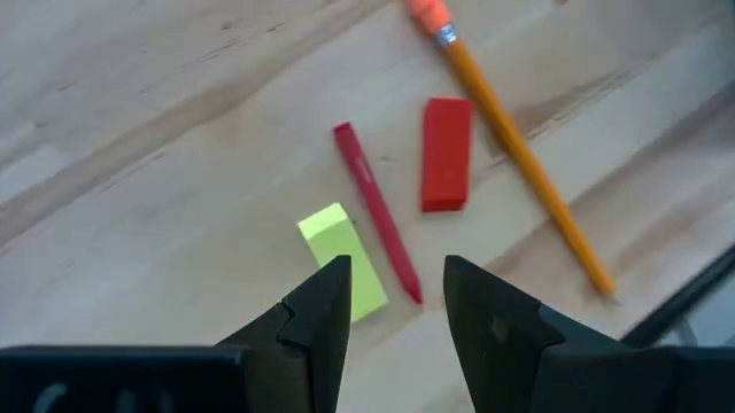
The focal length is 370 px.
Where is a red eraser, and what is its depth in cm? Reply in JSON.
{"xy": [448, 116], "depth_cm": 16.2}
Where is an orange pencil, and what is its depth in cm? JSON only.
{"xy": [467, 69], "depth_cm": 16.1}
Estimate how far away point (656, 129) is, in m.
0.20
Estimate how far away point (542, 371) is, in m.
0.06
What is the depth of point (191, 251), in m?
0.15
